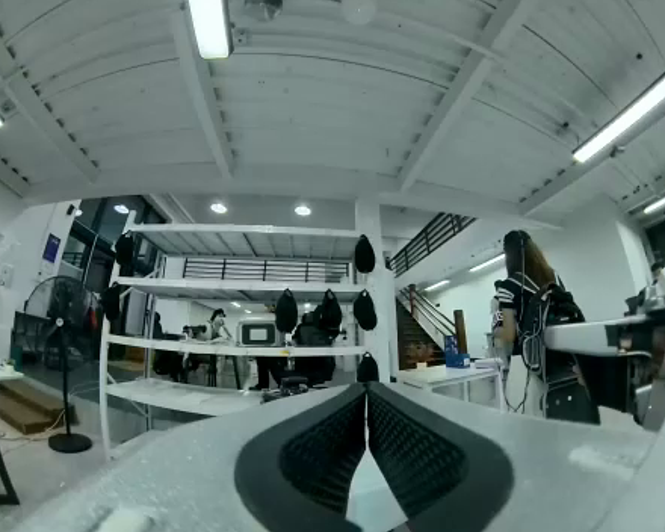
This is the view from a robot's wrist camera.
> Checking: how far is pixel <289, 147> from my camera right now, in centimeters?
219.6 centimeters
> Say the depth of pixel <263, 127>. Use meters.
1.955 meters
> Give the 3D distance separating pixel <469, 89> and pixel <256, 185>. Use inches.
86.2 inches
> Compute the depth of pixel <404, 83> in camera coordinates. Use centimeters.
146.5 centimeters
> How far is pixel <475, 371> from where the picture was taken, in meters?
1.547 meters
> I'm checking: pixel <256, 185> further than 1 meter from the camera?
Yes
